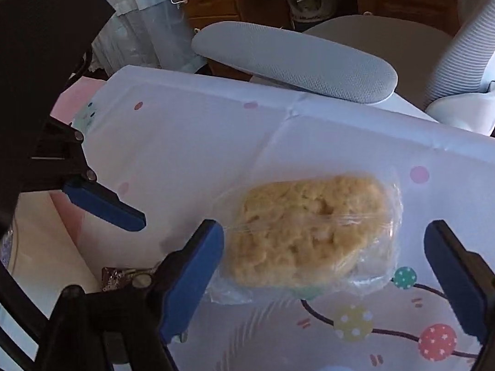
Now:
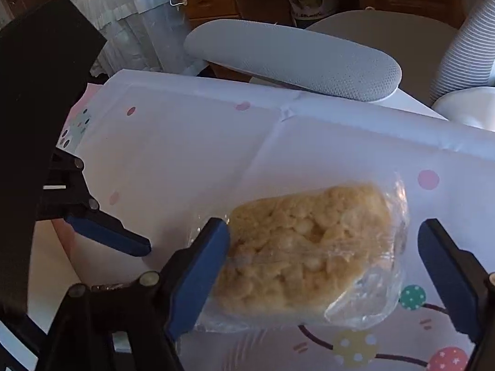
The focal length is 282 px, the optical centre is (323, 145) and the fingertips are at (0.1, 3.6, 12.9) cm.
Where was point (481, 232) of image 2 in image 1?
[470, 222]
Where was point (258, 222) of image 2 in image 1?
[273, 201]
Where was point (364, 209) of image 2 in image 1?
[366, 195]
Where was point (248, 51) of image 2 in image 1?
[254, 53]
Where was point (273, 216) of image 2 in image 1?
[288, 196]
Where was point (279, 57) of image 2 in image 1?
[283, 60]
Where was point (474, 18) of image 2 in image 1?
[468, 26]
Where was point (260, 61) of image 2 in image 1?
[265, 62]
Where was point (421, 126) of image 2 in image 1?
[415, 127]
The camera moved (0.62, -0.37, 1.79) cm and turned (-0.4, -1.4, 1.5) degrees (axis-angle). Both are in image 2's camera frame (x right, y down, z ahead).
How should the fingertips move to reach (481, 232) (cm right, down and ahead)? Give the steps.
Match in image 1: (470, 222)
Lens distortion: too large to triangulate
Depth by eye ≈ 12.6 cm
Right of the camera ≈ 8.3 cm
Down from the camera ≈ 4.5 cm
From the fingertips = (right, down, depth) − fingertips = (8.3, 4.5, 12.6) − (0.1, 3.6, 12.9) = (8.2, 0.9, -0.3) cm
Between the fingers? no
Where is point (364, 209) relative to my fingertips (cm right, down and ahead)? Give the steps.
Match in image 1: (366, 195)
Lens distortion: small
Without the rotation = (366, 195) rotated by (0.4, 1.4, -1.5) degrees = (374, 192)
Shift in y = 192 − 209 = -17 px
Pixels from centre = 192 − 145 = 47 px
Depth = (focal length × move down − pixels from centre × move ahead) ÷ shift = (282 × (-0.37) − 47 × 1.79) ÷ (-17) = (-104.34 − 84.13) ÷ (-17) = -188.47 ÷ (-17) = 11.1 cm
Right of the camera = (x − centre x) × depth ÷ focal length = (364 − 323) × 11.1 ÷ 282 = 1.6 cm
Down from the camera = (y − centre y) × depth ÷ focal length = (209 − 145) × 11.1 ÷ 282 = 2.5 cm
From the fingertips = (right, down, depth) − fingertips = (1.6, 2.5, 11.1) − (0.1, 3.6, 12.9) = (1.5, -1.1, -1.8) cm
Between the fingers? maybe
